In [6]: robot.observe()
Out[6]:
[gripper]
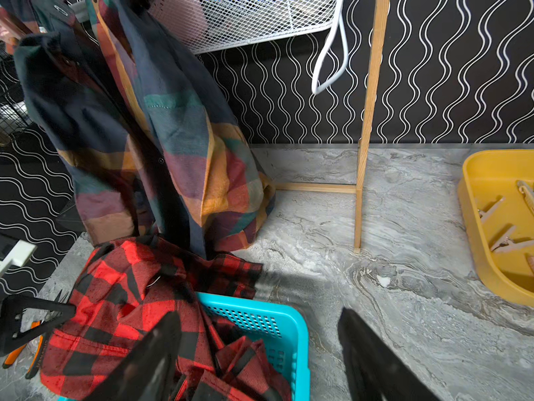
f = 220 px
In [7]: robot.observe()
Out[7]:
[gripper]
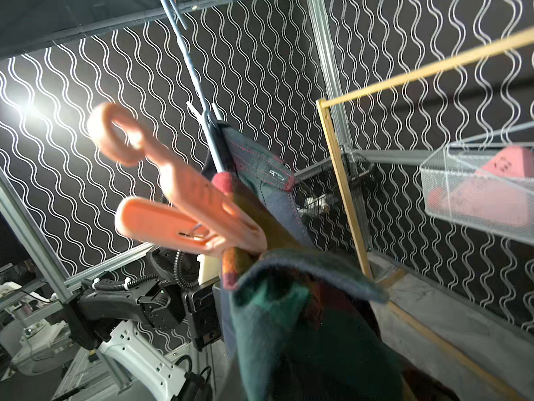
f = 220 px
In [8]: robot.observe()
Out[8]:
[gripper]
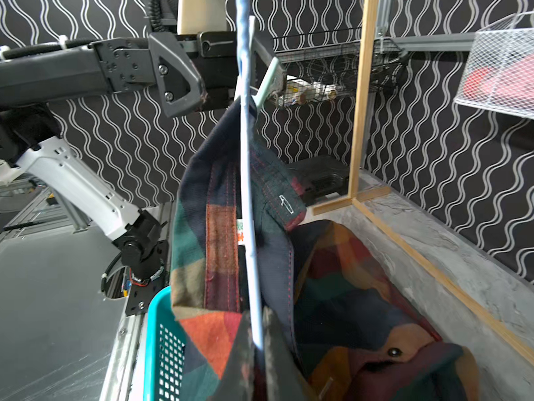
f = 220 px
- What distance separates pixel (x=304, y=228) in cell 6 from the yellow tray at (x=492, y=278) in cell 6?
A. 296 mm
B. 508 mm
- A
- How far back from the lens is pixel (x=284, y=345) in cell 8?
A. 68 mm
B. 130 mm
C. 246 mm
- A
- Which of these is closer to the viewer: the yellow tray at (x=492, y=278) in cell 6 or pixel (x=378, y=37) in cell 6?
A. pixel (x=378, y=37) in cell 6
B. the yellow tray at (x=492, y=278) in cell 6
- A
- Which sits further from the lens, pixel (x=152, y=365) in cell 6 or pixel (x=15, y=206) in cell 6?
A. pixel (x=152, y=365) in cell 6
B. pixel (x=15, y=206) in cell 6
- B
